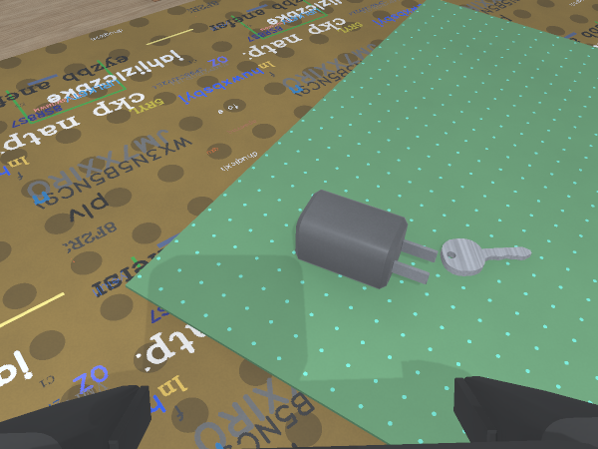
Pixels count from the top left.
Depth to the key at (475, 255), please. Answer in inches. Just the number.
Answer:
9.8
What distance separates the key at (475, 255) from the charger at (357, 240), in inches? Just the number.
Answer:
2.4
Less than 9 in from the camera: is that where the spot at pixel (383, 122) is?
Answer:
No
